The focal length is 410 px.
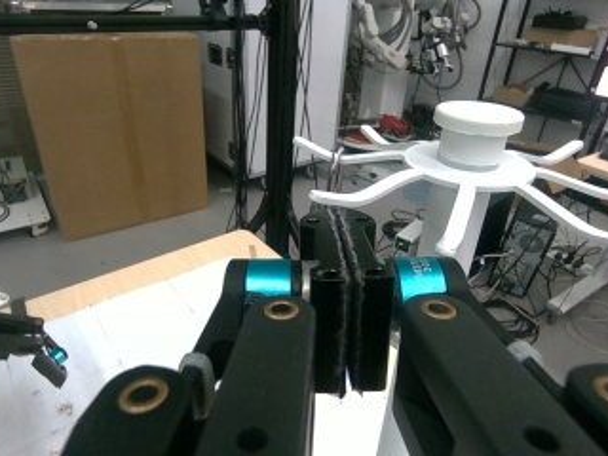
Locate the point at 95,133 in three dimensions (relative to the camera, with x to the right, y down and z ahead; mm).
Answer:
(-935, -422, 1815)

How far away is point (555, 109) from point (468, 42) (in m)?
0.853

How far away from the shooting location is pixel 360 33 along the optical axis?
2.821 meters

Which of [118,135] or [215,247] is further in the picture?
[118,135]

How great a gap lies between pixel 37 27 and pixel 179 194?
123.7cm

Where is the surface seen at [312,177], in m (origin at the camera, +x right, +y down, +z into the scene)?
(0.054, -0.342, 2.809)

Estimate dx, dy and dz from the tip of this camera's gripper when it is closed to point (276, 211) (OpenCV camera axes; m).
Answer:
(-0.120, -0.073, 1.586)

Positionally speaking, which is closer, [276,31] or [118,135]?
[276,31]

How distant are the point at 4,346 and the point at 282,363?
1.468 feet

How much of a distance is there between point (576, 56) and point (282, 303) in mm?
3349

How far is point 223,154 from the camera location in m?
2.568

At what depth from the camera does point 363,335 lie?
8.5cm

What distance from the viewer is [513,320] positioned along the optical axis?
1651 mm

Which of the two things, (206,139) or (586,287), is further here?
(206,139)

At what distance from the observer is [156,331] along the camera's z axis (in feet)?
2.025

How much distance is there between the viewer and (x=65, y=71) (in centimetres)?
163.2

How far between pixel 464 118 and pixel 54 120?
6.450 ft

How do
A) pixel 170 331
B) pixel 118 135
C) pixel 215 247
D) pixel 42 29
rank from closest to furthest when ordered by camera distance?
pixel 170 331
pixel 215 247
pixel 42 29
pixel 118 135

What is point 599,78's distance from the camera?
1.531 m

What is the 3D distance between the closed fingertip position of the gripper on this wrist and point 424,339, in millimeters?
51

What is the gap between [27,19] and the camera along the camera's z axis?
999 mm

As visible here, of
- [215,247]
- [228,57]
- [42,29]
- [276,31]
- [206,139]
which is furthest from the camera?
[206,139]

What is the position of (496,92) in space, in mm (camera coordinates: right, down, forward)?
(1376, -973, 2985)

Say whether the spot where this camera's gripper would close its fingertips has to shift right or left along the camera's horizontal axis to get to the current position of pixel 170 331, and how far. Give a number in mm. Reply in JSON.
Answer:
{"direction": "left", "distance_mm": 208}

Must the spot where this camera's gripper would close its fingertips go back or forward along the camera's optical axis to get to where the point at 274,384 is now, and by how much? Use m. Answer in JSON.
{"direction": "back", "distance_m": 0.059}

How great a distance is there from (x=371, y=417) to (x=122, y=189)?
182.7cm

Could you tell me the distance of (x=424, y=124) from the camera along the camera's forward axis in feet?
10.941
